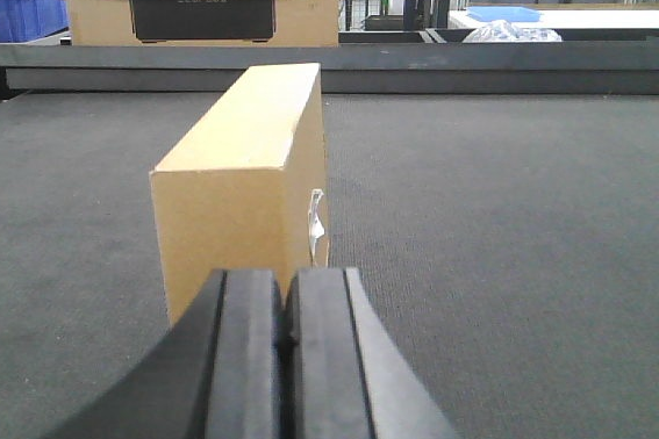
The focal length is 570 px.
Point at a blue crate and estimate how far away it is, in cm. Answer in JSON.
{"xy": [14, 6], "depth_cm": 159.0}
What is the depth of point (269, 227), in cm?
20.7
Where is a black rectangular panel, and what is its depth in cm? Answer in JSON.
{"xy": [203, 19], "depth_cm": 97.0}
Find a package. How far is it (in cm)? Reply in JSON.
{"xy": [246, 181], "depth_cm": 20.3}
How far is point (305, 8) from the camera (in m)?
0.955
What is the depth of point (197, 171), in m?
0.203
